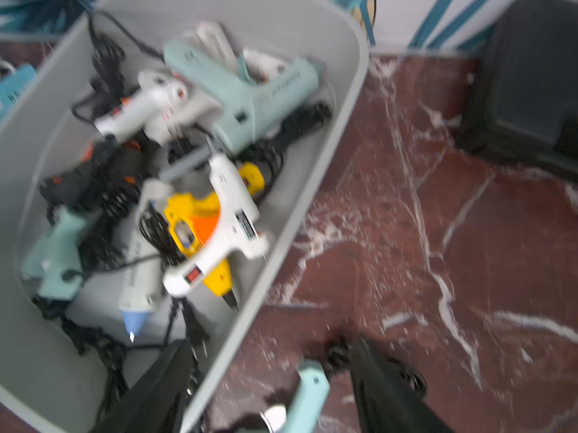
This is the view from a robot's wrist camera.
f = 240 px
I need the offset from my fingertips to the large light-grey plastic storage box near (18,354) along my own left/right, up/down and forward/back axes. (in mm) Answer: left by 244 millimetres; down by 131 millimetres; forward by 89 millimetres
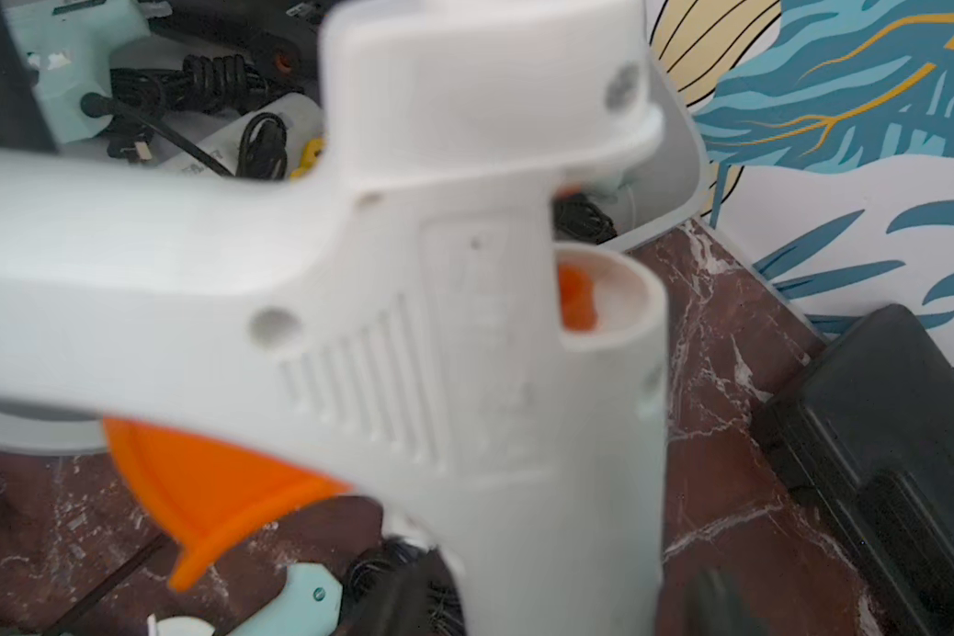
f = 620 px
I need the offset from my fingertips to the white glue gun near (323,320) along my own left/right, up/down and forward/back axes. (in mm) Answer: left by 22 millimetres; up by 56 millimetres; back by 13 millimetres
